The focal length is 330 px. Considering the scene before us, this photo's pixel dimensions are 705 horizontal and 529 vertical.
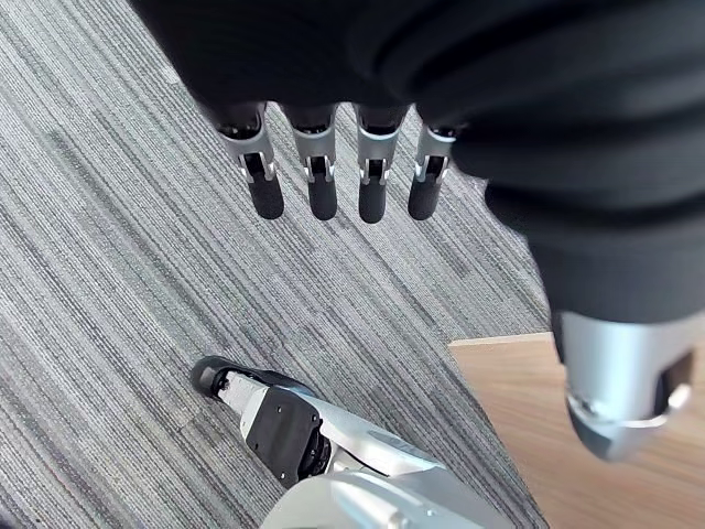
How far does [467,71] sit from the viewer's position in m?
0.043

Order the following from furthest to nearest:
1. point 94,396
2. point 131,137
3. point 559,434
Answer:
point 131,137
point 94,396
point 559,434

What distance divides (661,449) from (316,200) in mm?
343

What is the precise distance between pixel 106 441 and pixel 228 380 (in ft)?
0.570

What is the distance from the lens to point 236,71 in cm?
5.7

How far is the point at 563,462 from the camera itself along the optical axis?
1.311 ft

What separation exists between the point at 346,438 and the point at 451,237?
0.468 meters

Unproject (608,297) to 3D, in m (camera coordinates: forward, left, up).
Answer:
(0.048, -0.035, -0.003)

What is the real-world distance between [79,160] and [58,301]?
0.207 meters

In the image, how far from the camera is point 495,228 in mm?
669

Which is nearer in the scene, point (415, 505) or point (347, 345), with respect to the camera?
point (415, 505)

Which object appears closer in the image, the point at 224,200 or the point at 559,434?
the point at 559,434

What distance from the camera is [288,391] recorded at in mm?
311

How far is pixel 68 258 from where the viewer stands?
45.7 cm

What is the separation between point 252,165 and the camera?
13.4 centimetres

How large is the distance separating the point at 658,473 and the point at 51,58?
3.015 ft

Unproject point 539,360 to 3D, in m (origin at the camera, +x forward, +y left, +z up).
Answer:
(0.357, -0.188, -0.093)

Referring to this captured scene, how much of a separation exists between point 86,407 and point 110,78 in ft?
1.604

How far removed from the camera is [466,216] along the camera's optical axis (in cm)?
65.7

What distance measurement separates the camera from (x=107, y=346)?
0.447m

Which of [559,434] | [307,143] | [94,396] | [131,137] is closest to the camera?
[307,143]

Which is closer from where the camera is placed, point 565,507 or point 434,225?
point 565,507

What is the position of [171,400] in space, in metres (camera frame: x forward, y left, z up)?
(0.453, 0.260, -0.172)
